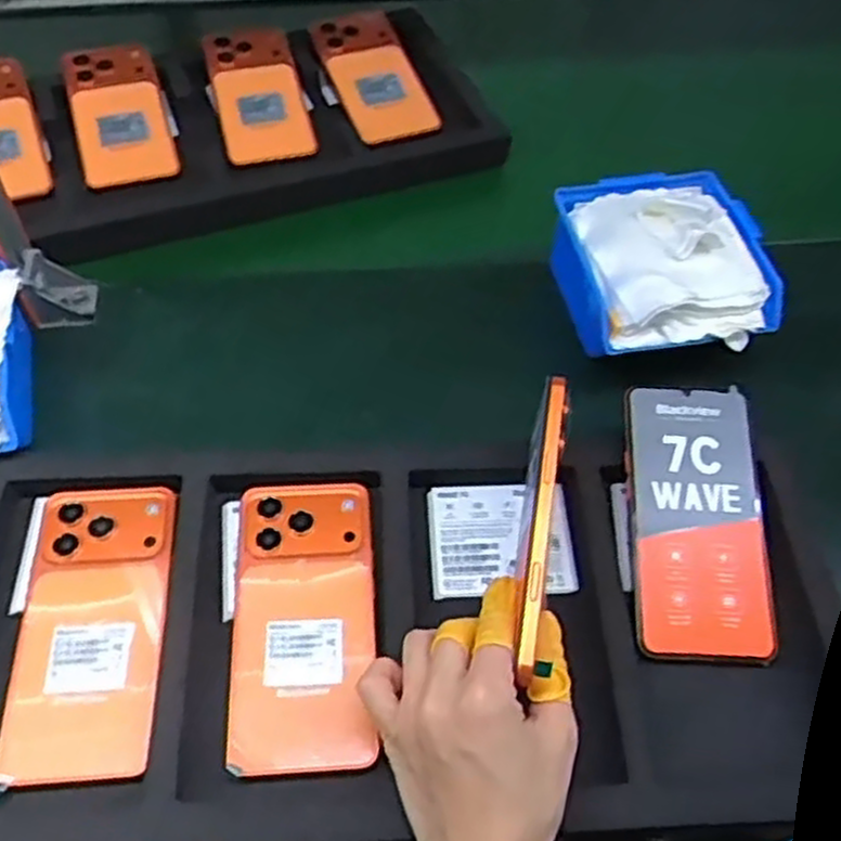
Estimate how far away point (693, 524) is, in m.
0.49
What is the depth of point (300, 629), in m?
0.47
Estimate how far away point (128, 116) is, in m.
0.74
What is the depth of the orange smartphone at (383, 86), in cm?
78.6
